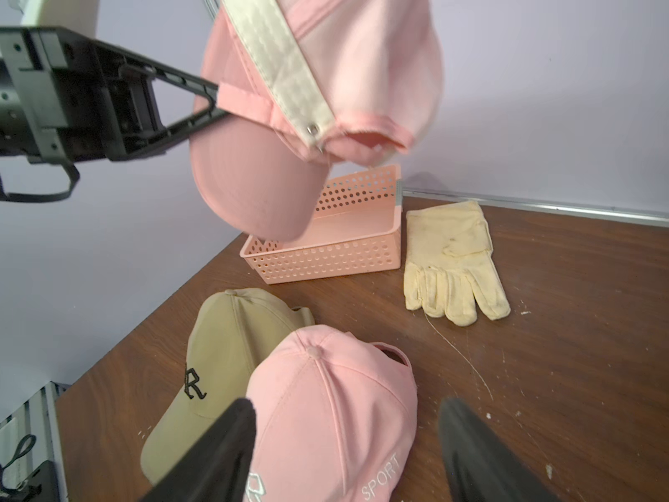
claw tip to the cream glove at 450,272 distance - 15 in
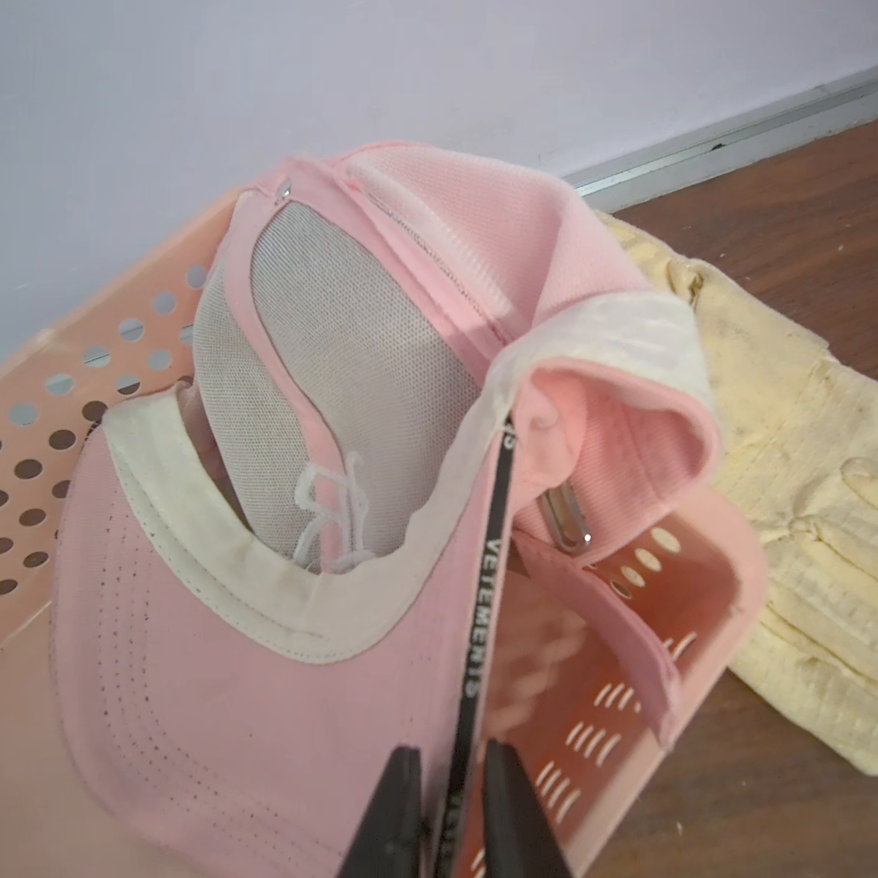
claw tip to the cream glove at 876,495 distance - 7 in
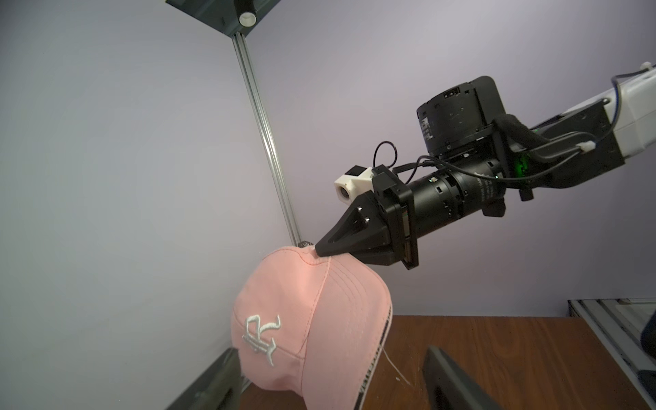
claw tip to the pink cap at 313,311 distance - 4 in
